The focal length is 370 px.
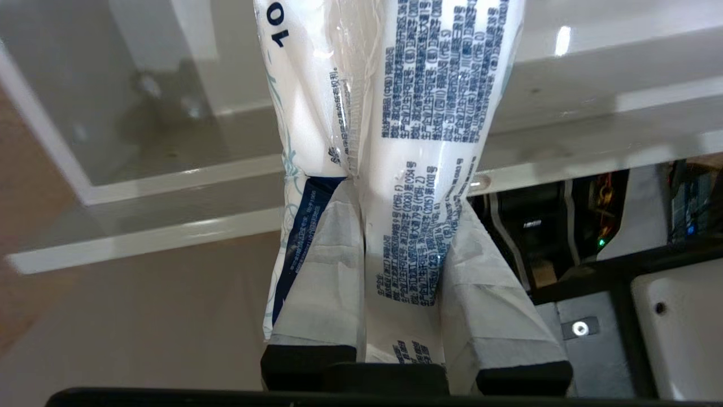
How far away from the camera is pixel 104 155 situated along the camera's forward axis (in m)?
0.339

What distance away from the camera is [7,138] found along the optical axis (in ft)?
2.716

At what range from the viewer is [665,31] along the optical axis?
44.1 cm

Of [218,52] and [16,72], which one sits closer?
[16,72]

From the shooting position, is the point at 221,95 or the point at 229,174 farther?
the point at 221,95

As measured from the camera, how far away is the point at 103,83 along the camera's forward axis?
0.352m

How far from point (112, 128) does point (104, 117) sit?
12mm

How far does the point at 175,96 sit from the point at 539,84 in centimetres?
40.9

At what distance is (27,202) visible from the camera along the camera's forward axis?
921 mm

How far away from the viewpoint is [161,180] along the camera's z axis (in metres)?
0.307

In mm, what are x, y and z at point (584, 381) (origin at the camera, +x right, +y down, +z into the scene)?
(188, 147, 310)

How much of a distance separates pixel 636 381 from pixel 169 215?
1.335 feet

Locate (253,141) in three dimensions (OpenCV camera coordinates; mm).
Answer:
(-106, -65, 351)

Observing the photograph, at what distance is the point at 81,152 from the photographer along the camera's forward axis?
312 millimetres

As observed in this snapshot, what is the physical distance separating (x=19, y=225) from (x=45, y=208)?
10.1cm

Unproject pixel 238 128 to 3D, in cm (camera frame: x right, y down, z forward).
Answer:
(-13.7, -8.8, 39.9)

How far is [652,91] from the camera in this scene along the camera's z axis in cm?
33.8

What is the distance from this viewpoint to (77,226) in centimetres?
28.4

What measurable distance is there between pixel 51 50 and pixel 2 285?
3.608 feet

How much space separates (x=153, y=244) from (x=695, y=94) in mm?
482
